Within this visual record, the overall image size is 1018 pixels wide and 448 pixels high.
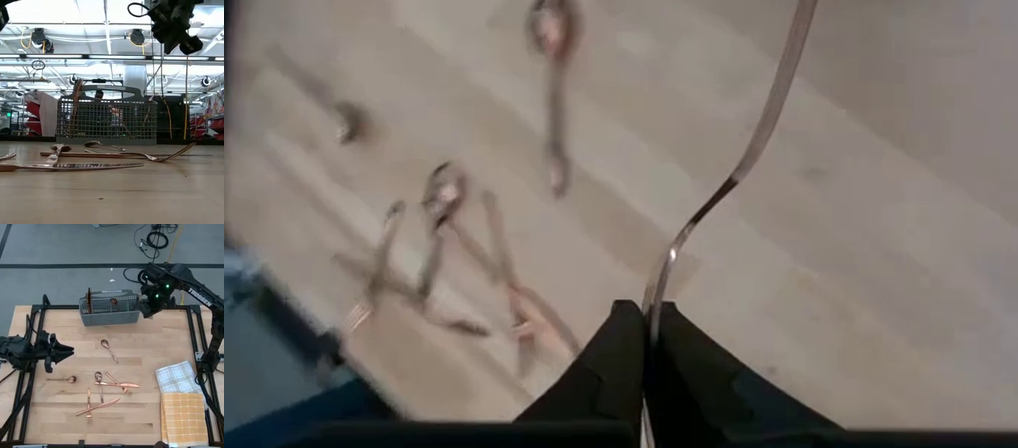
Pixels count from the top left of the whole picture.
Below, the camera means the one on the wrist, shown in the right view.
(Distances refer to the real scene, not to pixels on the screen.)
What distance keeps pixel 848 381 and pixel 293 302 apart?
68.8cm

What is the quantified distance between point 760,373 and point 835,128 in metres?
0.19

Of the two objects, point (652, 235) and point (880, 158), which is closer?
point (880, 158)

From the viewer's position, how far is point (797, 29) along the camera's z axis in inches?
12.15

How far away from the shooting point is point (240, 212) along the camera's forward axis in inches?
25.15

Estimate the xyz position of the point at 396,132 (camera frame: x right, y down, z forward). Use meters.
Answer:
(-0.226, -0.092, 0.477)

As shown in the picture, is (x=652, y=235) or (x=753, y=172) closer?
(x=753, y=172)

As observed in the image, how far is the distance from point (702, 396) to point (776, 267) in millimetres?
305

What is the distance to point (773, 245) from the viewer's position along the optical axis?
1.151ft

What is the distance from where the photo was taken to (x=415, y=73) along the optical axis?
17.57 inches

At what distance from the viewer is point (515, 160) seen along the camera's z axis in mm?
425

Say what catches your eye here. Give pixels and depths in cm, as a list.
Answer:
- thin utensil [651,288]: 40.0 cm

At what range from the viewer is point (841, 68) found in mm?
305

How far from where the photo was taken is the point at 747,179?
346 millimetres

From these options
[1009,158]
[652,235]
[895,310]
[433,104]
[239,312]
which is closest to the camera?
[1009,158]

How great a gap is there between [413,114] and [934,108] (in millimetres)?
424

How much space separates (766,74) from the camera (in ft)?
1.06

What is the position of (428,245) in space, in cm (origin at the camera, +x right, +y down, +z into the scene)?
(-20.5, 2.4, 50.1)
